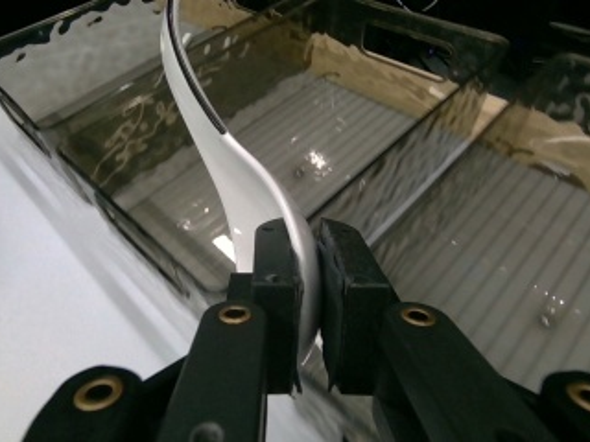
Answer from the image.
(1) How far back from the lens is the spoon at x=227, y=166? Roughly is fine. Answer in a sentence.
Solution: The depth of the spoon at x=227, y=166 is 12 cm.
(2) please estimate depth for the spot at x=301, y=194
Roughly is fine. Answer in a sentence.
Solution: In camera coordinates, the spot at x=301, y=194 has a depth of 30 cm.
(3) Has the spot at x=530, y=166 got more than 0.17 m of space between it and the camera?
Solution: yep
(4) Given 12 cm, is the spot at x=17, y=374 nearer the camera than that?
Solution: nope
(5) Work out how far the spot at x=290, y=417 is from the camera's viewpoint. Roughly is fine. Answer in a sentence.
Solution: Along the camera's viewing axis, the spot at x=290, y=417 is 20 cm out.
